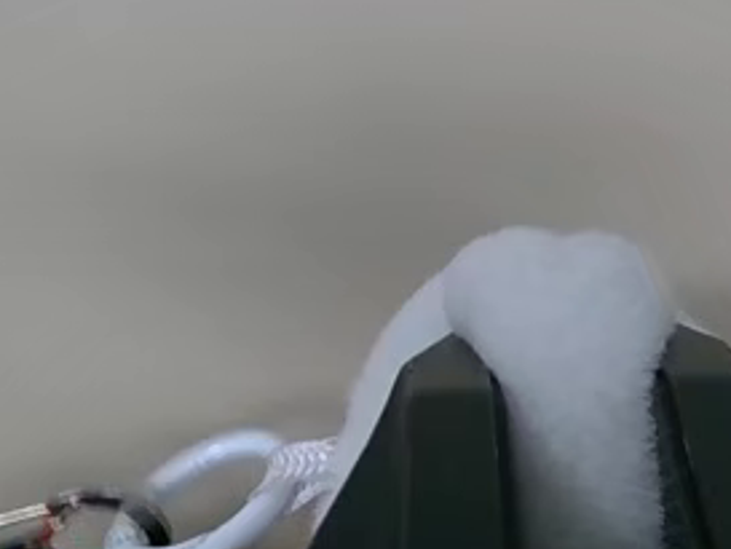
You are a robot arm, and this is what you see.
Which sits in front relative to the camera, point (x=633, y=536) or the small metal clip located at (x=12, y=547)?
point (x=633, y=536)
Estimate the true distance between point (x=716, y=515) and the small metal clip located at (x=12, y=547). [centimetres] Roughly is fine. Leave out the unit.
12
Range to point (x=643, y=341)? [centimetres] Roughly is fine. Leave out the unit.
8
